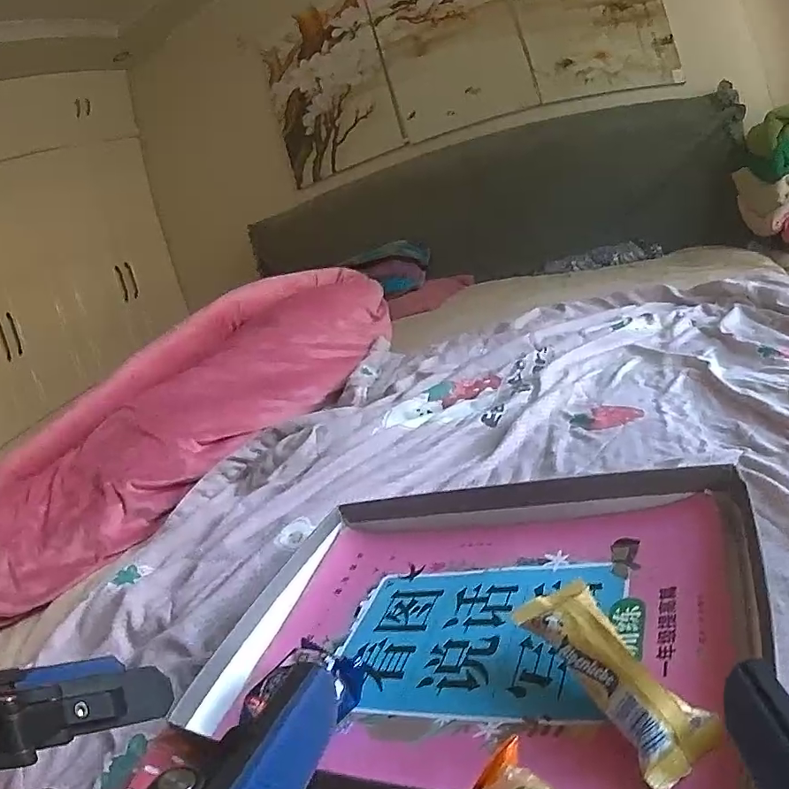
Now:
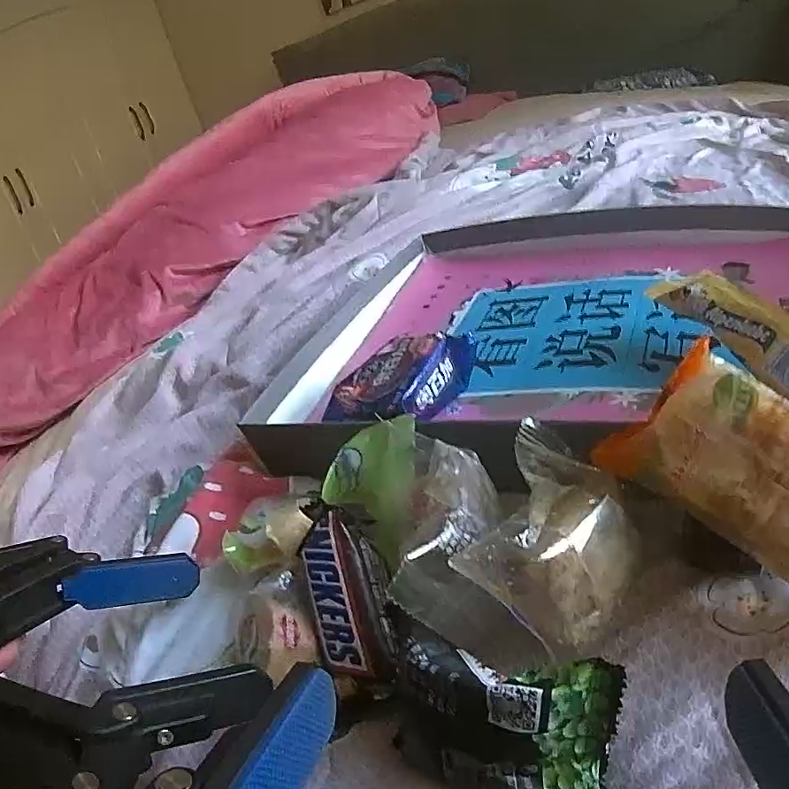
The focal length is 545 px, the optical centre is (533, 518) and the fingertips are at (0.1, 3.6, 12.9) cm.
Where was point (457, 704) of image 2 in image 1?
out of view
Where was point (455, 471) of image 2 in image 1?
out of view
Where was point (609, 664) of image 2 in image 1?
out of view
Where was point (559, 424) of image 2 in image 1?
out of view
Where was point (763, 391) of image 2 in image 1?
out of view
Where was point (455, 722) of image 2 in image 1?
out of view
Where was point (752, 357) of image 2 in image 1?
[598, 699]
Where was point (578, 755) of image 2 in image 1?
out of view
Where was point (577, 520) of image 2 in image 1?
out of view
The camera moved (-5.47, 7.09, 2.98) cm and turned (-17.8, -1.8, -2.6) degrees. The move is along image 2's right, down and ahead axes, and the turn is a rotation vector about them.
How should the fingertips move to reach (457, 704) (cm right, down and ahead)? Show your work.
Same point in image 1: out of view, so can't triangulate
Estimated depth ≈ 12.9 cm
Right of the camera ≈ -1.9 cm
Down from the camera ≈ 4.6 cm
From the fingertips = (right, down, depth) − fingertips = (-1.9, 4.6, 12.9) − (0.1, 3.6, 12.9) = (-2.0, 1.0, 0.0) cm
Between the fingers? maybe
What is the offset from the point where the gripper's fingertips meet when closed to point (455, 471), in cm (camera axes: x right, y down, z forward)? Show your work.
Same point in image 1: out of view, so can't triangulate
Estimated depth ≈ 16.7 cm
Right of the camera = (x − centre x) × depth / focal length = (455 − 533) × 16.7 / 545 = -2.4 cm
Down from the camera = (y − centre y) × depth / focal length = (471 − 518) × 16.7 / 545 = -1.4 cm
From the fingertips = (right, down, depth) − fingertips = (-2.4, -1.4, 16.7) − (0.1, 3.6, 12.9) = (-2.5, -5.0, 3.8) cm
Between the fingers? no
